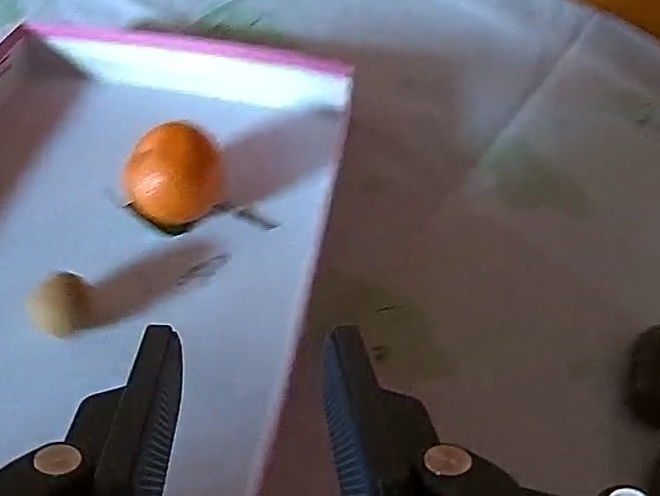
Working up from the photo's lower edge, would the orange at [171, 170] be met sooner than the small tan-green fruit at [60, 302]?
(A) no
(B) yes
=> (A)
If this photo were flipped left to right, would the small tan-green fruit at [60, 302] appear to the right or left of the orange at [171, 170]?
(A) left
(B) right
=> (B)
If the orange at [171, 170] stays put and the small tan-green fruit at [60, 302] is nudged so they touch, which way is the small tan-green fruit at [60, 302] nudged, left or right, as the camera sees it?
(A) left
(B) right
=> (B)
